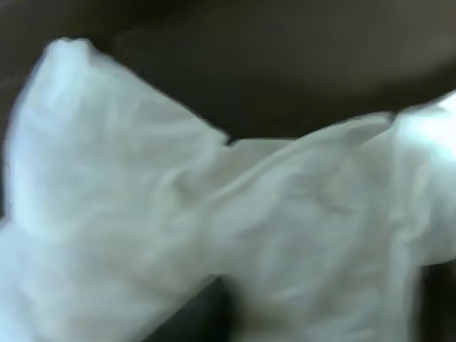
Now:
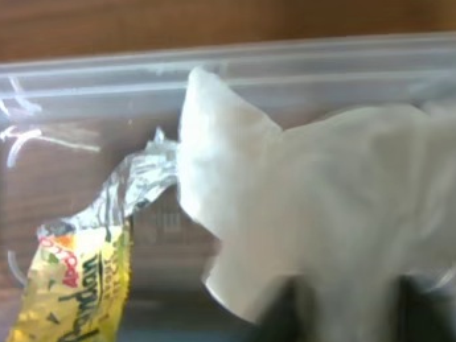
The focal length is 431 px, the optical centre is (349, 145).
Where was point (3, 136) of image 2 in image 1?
out of view
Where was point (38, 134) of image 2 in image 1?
out of view
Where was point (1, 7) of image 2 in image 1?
out of view
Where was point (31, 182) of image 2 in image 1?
out of view
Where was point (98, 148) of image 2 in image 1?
out of view
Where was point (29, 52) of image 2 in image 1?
out of view
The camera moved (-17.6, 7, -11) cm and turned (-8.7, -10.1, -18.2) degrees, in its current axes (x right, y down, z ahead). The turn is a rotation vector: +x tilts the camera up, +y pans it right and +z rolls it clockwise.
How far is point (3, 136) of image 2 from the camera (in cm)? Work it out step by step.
Match in image 1: out of view, so can't triangulate
Depth by eye ≈ 27.7 cm
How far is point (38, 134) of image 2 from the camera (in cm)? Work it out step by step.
Match in image 1: out of view, so can't triangulate
Depth by eye ≈ 27.4 cm
